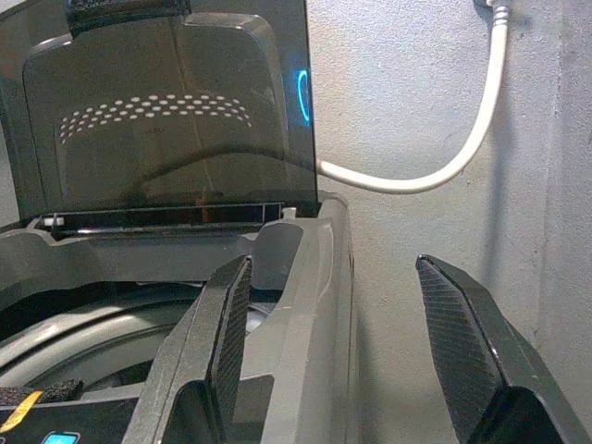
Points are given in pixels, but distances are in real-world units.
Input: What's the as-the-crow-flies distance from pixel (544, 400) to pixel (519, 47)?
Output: About 24.7in.
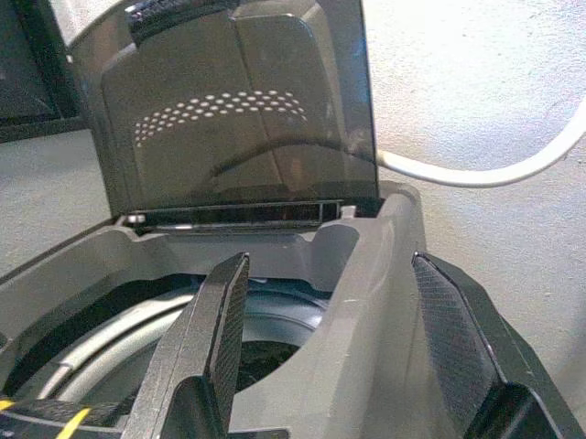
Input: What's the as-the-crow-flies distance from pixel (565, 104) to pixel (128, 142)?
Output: About 23.5in.
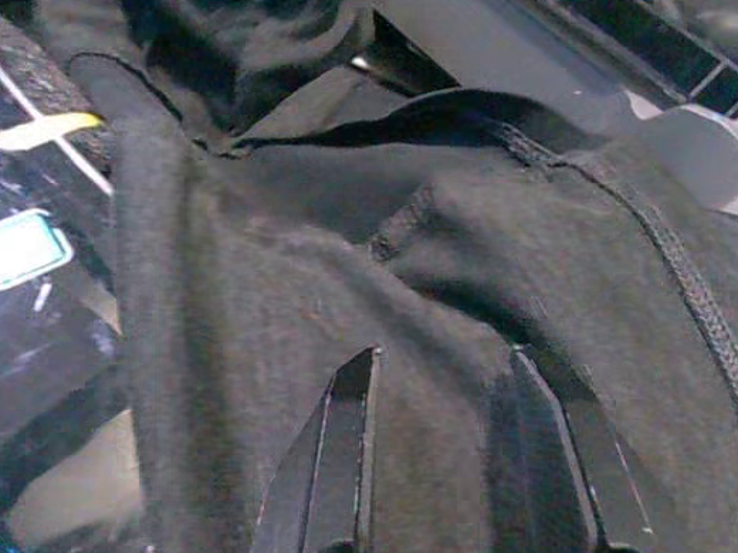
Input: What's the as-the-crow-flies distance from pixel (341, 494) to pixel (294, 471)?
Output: About 0.3in.
